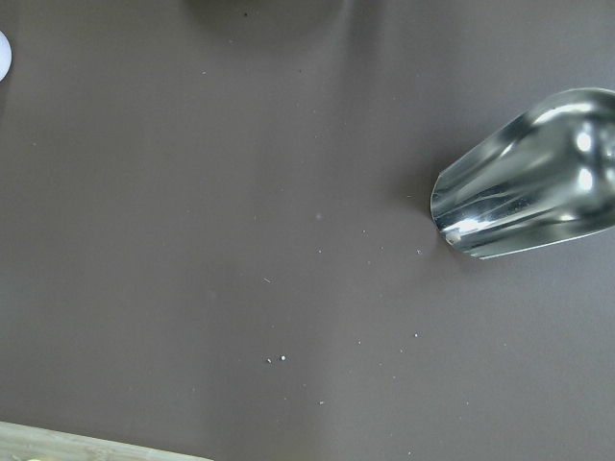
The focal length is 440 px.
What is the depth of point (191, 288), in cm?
35.0
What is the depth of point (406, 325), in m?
0.336
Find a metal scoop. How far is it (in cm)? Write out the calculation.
Pixel: (529, 178)
Edge pixels: (515, 119), (544, 246)
Span in pixels = sqrt((544 - 515)^2 + (246 - 119)^2) = 130 px
Actual span ≈ 9.3 cm
Distance from the camera = focal length * actual span / span in pixels = 440 * 9.3 / 130 = 31.5 cm
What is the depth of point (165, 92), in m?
0.361
